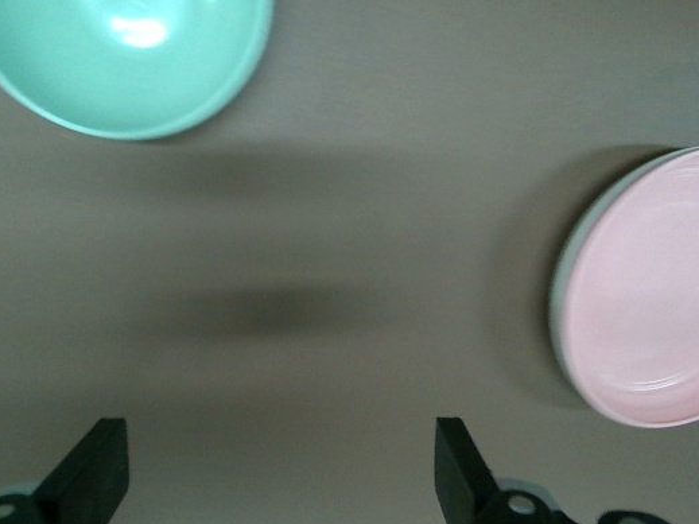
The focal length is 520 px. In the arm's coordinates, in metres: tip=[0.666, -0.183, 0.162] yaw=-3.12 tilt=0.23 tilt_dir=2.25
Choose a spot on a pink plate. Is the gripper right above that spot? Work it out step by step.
Pink plate: pixel (668, 287)
Spot straight below the gripper: (258, 260)
Error right in the image ≈ 0.285 m
Error up in the image ≈ -0.038 m
Image right, in the arm's axes = (cos(yaw), sin(yaw)) = (cos(-3.12), sin(-3.12)) = (-1.000, -0.022)
Image up, in the arm's axes = (-sin(yaw), cos(yaw)) = (0.022, -1.000)
Move = error right × image right + error up × image up = 0.285 × (-1.000, -0.022) + (-0.038) × (0.022, -1.000) = (-0.286, 0.032) m
New position = tip + move = (0.666, -0.183) + (-0.286, 0.032) = (0.380, -0.151) m
Distance to move = √((-0.286)² + 0.032²) = 0.288 m
Lined up (within 0.02 m)? 0.288 ≥ 0.02, so no
